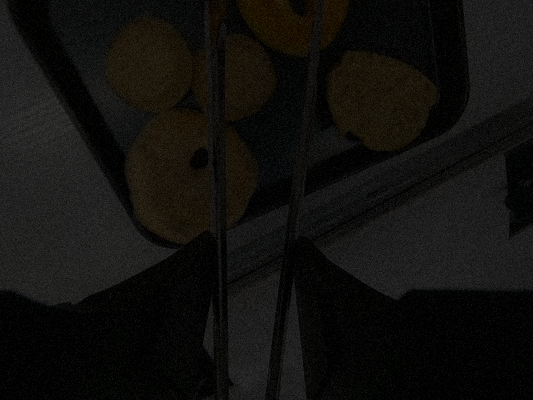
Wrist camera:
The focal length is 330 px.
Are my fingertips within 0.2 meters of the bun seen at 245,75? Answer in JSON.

{"result": true}

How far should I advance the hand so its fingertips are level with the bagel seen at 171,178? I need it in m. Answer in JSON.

{"result_m": 0.096}

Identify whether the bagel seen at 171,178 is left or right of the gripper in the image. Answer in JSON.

{"result": "left"}

